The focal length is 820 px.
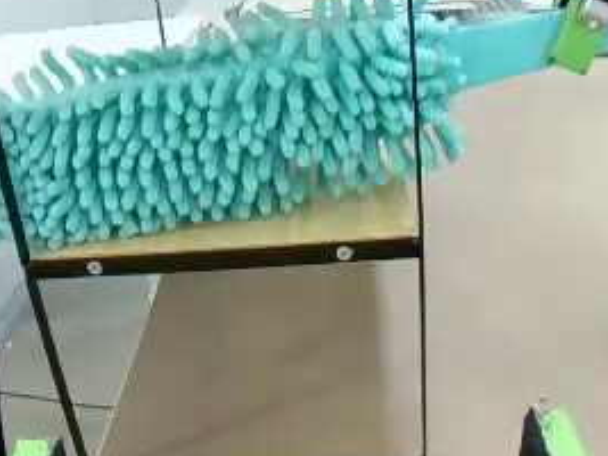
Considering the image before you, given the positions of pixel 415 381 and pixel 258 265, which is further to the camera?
pixel 415 381

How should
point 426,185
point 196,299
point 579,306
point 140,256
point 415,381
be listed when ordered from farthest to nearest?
point 426,185 → point 196,299 → point 579,306 → point 415,381 → point 140,256

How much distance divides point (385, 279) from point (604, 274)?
18.0 cm

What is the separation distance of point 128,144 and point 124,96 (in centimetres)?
2.2

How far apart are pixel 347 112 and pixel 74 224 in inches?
5.62

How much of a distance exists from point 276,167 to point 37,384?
5.892 feet

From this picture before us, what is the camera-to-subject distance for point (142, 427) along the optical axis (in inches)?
20.74

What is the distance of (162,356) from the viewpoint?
597 mm

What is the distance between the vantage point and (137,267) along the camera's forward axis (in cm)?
41.1

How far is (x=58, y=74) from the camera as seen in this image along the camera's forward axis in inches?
14.90

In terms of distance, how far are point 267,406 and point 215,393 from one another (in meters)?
0.042

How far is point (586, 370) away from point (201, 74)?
13.36 inches

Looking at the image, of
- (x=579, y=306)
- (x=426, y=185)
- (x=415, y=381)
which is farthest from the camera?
(x=426, y=185)

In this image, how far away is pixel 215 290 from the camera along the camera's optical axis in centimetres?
67.8

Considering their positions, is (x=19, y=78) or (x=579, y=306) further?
(x=579, y=306)

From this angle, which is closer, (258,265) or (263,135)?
(263,135)

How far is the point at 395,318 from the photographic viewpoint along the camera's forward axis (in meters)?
0.617

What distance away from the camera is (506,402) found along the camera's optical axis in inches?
20.34

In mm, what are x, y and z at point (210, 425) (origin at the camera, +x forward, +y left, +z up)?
(526, 60, -130)

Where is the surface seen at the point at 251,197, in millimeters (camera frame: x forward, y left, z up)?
(394, 25, 15)

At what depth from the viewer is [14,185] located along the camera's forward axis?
37.7cm

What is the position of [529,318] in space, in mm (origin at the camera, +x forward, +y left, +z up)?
(600, -170, -67)

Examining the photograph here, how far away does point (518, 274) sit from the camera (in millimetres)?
655
